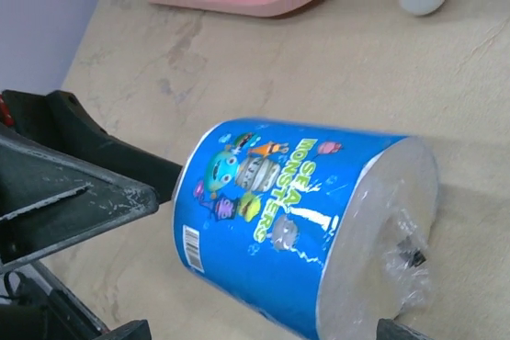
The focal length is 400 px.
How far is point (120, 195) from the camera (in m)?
0.194
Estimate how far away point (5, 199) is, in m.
0.197
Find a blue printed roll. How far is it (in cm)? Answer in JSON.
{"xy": [306, 199], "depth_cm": 16.3}
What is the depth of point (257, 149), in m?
0.190
